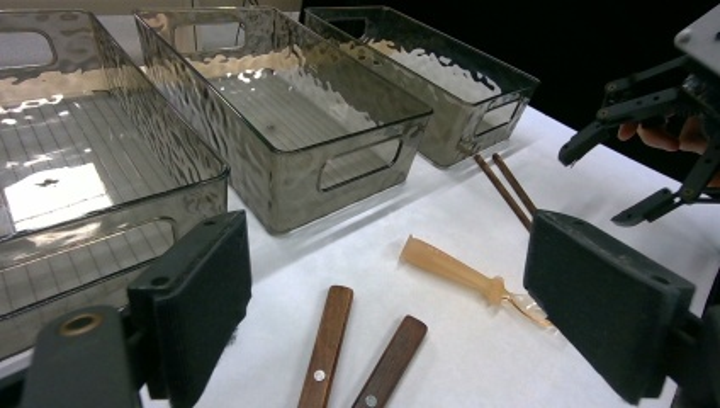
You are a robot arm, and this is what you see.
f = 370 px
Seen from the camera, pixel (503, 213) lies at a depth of 14 in.
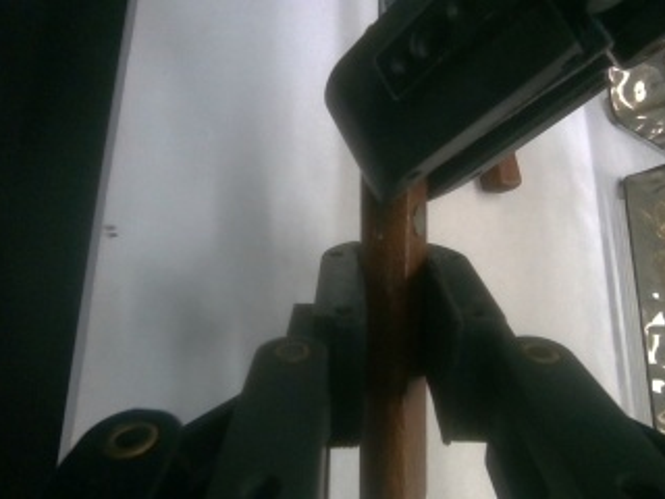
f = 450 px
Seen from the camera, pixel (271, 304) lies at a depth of 5 in.
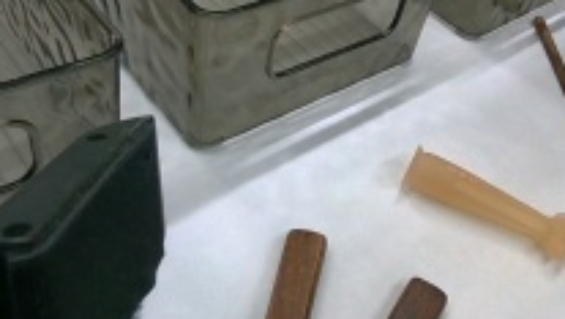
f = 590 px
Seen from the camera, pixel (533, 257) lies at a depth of 10 in.
